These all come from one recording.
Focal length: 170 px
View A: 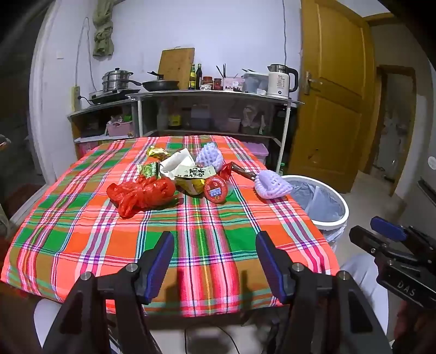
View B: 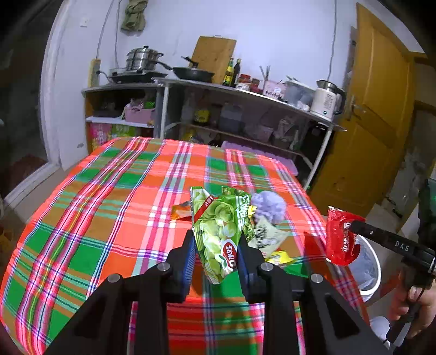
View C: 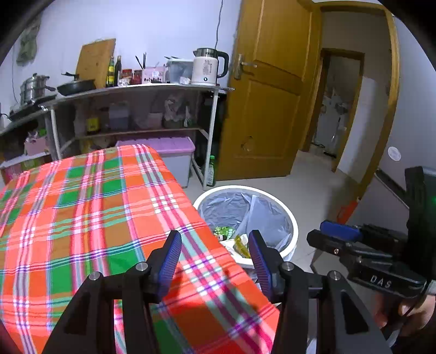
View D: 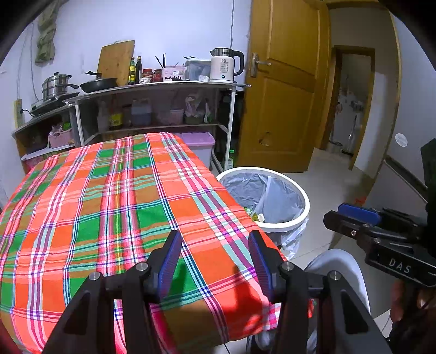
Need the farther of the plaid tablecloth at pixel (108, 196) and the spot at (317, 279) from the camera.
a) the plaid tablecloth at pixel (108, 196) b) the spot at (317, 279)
a) the plaid tablecloth at pixel (108, 196)

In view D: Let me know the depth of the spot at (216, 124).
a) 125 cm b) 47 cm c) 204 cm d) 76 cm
a) 125 cm

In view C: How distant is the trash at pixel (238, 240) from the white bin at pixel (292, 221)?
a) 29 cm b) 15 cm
b) 15 cm

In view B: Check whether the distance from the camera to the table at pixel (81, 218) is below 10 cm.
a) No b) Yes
a) No

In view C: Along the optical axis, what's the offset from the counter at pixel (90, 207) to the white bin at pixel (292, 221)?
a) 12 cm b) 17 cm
a) 12 cm

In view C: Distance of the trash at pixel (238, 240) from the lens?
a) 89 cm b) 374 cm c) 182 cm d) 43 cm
d) 43 cm

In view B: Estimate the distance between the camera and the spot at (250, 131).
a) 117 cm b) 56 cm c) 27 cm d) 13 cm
a) 117 cm

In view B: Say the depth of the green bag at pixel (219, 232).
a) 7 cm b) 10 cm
b) 10 cm

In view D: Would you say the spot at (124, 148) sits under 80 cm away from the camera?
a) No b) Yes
b) Yes

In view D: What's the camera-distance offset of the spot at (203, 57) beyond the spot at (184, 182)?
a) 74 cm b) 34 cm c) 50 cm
a) 74 cm

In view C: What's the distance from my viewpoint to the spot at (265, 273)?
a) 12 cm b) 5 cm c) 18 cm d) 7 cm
d) 7 cm

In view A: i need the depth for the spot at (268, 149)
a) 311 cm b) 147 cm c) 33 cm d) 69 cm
b) 147 cm

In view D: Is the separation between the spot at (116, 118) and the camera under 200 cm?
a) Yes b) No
a) Yes

